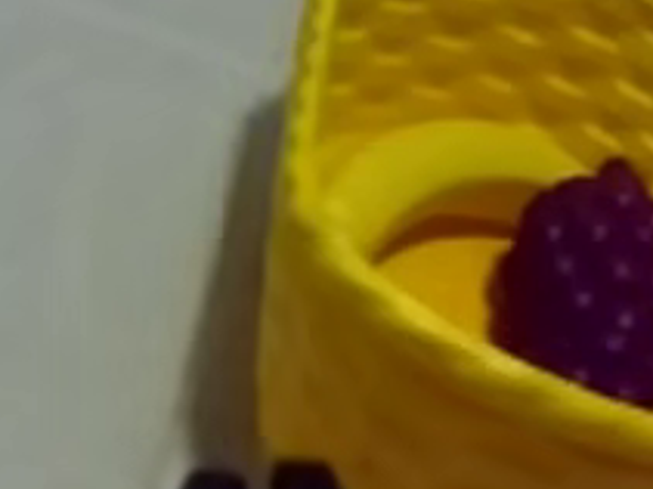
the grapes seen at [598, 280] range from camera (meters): 0.374
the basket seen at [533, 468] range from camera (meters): 0.263
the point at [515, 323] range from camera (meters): 0.388
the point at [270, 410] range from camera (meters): 0.309
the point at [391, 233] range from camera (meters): 0.403
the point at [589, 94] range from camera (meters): 0.435
